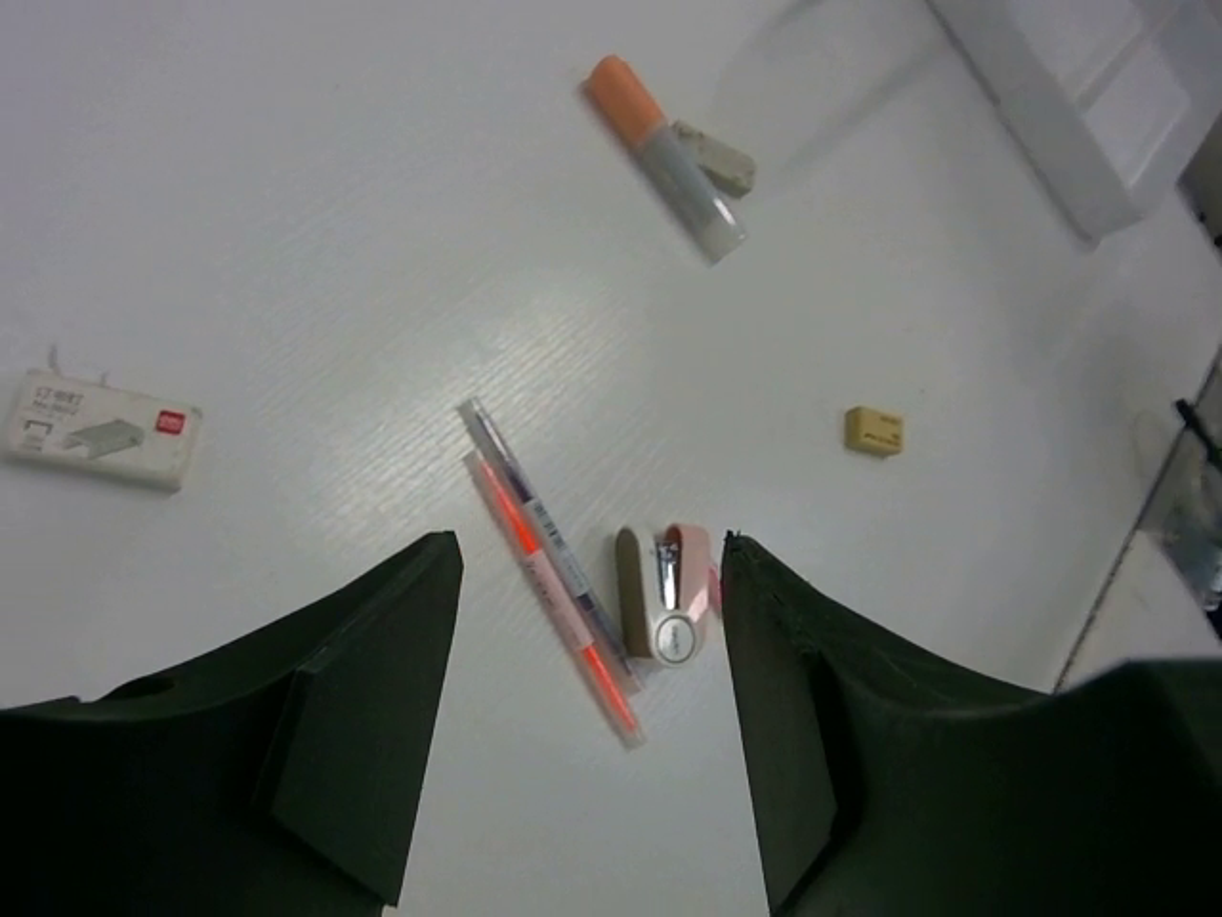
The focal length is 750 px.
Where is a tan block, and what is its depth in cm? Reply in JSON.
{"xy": [873, 430], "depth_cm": 42.6}
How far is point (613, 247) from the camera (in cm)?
38.4
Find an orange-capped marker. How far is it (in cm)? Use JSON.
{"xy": [665, 157], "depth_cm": 39.2}
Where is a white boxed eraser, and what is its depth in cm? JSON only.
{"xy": [107, 425], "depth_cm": 26.1}
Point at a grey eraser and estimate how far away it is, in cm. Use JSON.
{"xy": [718, 161], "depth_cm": 41.1}
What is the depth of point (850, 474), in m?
0.428
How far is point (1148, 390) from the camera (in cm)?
57.8
